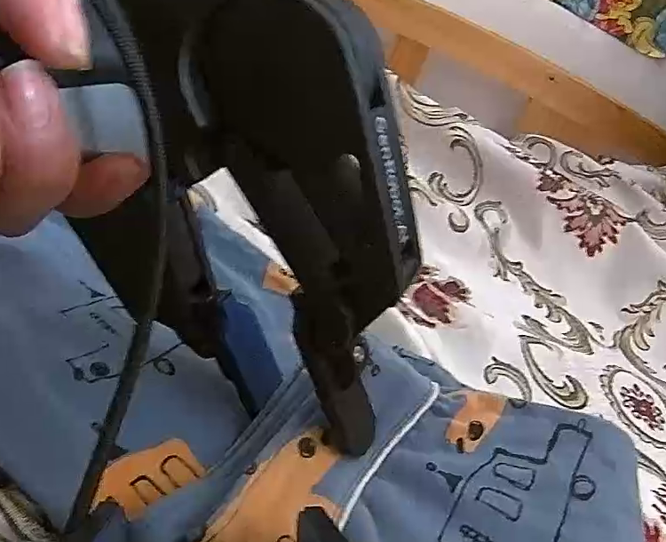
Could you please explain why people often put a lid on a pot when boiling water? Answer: A lid keeps heat in, so the water boils sooner.
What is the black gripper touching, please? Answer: Blue fabric with printed drawings.
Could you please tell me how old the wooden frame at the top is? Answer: Sorry, the photo can't show that.
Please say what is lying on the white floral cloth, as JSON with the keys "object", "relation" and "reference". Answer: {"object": "blue printed fabric", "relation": "on", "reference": "white floral cloth"}
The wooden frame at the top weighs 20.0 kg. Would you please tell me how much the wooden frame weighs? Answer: The wooden frame weighs 20.0 kg.
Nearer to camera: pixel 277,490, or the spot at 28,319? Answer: Pixel 277,490
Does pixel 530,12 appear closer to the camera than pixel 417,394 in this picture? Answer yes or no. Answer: No
